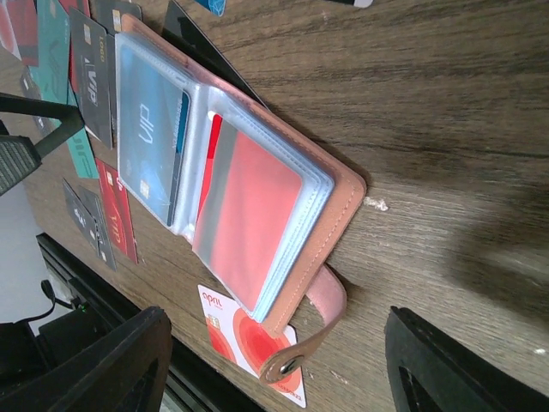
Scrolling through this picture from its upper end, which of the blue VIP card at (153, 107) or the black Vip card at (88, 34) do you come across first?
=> The black Vip card
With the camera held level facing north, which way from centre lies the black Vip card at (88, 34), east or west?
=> West
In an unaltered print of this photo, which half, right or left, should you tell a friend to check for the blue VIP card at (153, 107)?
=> Left
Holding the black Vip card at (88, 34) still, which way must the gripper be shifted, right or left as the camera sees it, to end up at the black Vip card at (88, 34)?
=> Left
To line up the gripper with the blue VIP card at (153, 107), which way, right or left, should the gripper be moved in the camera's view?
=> Left
